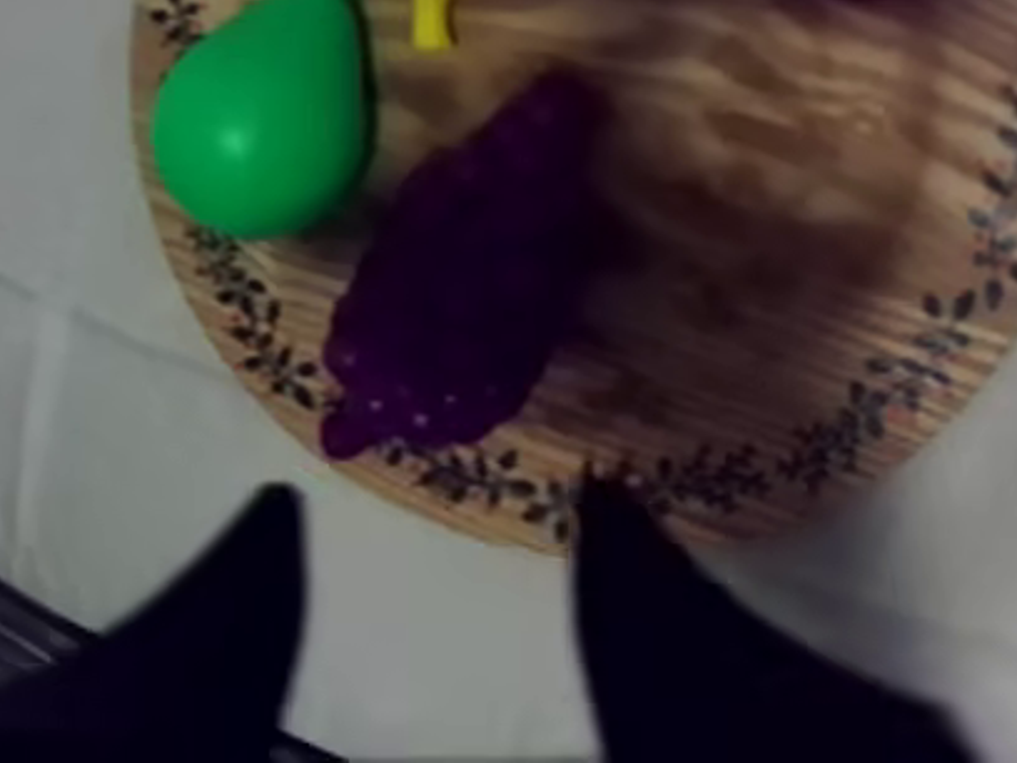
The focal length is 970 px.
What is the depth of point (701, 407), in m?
0.29
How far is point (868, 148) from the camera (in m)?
0.26
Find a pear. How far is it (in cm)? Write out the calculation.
Pixel: (265, 110)
Endpoints: (254, 2), (269, 236)
Span in pixels = sqrt((269 - 254)**2 + (236 - 2)**2) = 234 px
True span ~ 6.9 cm
Depth = focal length * true span / span in pixels = 970 * 6.9 / 234 = 28.6 cm
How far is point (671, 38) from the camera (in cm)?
27.3
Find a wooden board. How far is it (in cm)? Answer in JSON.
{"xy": [846, 155], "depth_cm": 26.3}
